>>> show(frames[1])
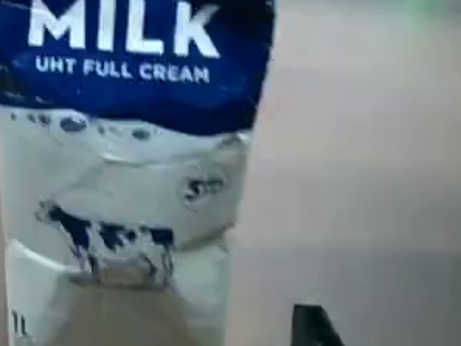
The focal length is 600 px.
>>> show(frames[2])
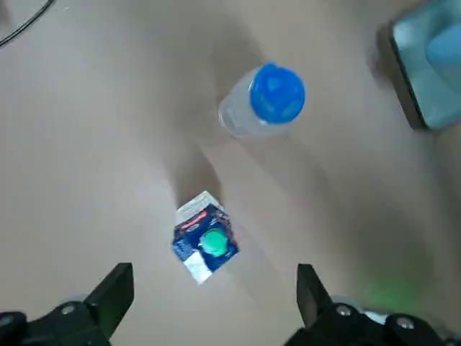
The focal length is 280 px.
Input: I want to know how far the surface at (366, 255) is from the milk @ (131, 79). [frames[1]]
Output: Approximately 7.4 inches
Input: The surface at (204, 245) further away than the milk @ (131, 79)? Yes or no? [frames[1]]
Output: Yes
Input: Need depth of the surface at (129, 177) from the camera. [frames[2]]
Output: Approximately 20.9 inches
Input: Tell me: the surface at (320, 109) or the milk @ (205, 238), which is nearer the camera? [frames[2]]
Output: The milk @ (205, 238)
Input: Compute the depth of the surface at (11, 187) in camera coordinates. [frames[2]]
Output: Approximately 19.7 inches
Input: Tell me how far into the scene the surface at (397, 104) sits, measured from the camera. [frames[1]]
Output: Approximately 17.3 inches
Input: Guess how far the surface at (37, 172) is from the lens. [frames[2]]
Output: Approximately 19.8 inches
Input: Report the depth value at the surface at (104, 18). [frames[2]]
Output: Approximately 19.4 inches
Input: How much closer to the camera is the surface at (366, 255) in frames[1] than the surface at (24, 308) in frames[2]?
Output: 9.1 inches
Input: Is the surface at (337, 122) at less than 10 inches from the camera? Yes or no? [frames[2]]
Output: No
